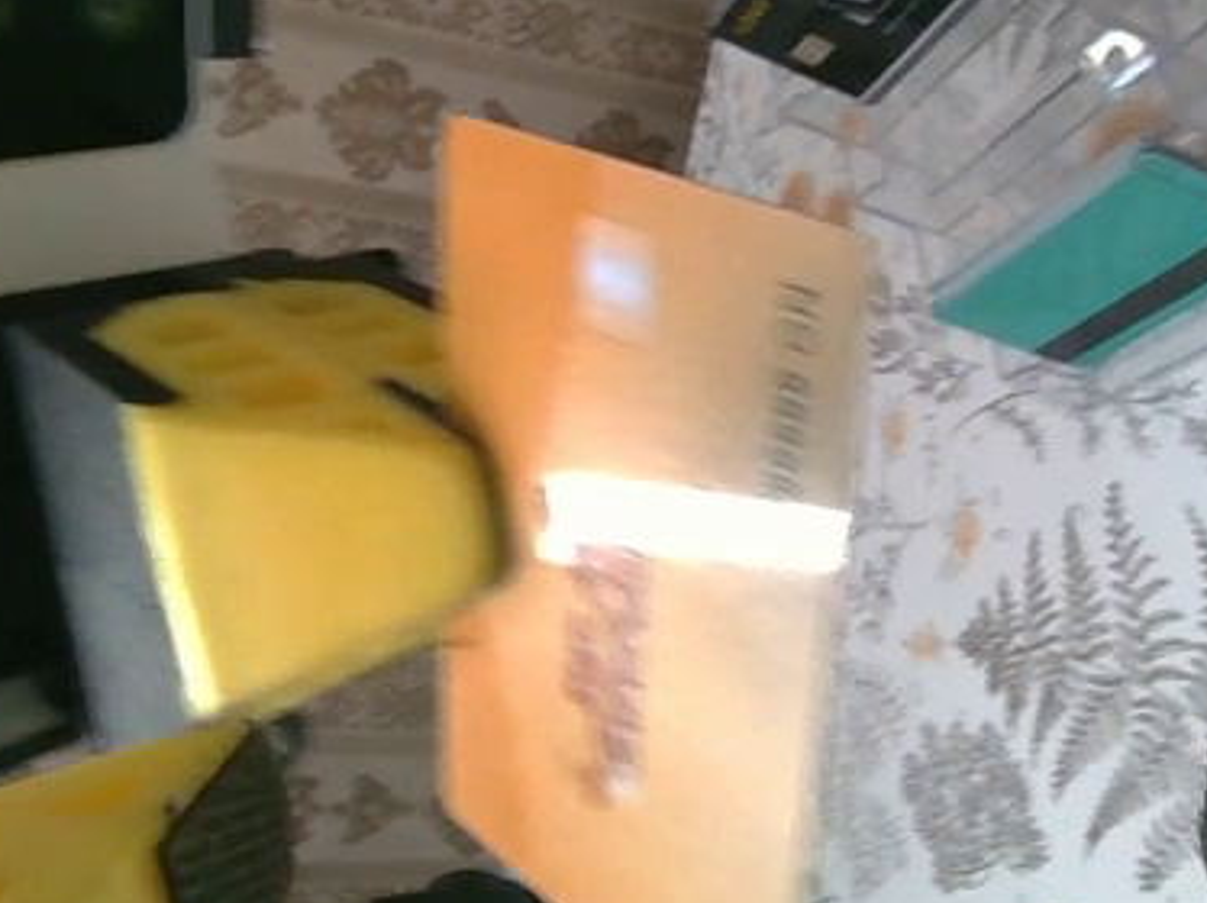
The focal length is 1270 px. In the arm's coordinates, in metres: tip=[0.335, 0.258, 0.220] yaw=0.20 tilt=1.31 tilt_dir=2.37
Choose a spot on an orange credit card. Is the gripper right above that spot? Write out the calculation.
Orange credit card: at (647, 624)
Going straight down, the gripper lands: right of the picture
Error right in the picture ≈ -0.020 m
Error up in the picture ≈ 0.015 m
Picture right, in the arm's axes = (cos(yaw), sin(yaw)) = (cos(0.20), sin(0.20)) = (0.980, 0.199)
Picture up, in the arm's axes = (-sin(yaw), cos(yaw)) = (-0.199, 0.980)
Move = error right · picture right + error up · picture up = -0.020 · (0.980, 0.199) + 0.015 · (-0.199, 0.980) = (-0.023, 0.011) m
Goal = tip + move = (0.335, 0.258) + (-0.023, 0.011) = (0.312, 0.269) m
Distance to move = √((-0.023)² + 0.011²) = 0.025 m
Lined up (within 0.02 m)? 0.025 ≥ 0.02, so no
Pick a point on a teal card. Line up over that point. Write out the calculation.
Teal card: at (1115, 253)
Going straight down, the gripper lands: right of the picture
Error right in the picture ≈ -0.116 m
Error up in the picture ≈ 0.143 m
Picture right, in the arm's axes = (cos(yaw), sin(yaw)) = (cos(0.20), sin(0.20)) = (0.980, 0.199)
Picture up, in the arm's axes = (-sin(yaw), cos(yaw)) = (-0.199, 0.980)
Move = error right · picture right + error up · picture up = -0.116 · (0.980, 0.199) + 0.143 · (-0.199, 0.980) = (-0.142, 0.117) m
Goal = tip + move = (0.335, 0.258) + (-0.142, 0.117) = (0.193, 0.375) m
Distance to move = √((-0.142)² + 0.117²) = 0.184 m
Lined up already (within 0.02 m)? 0.184 ≥ 0.02, so no
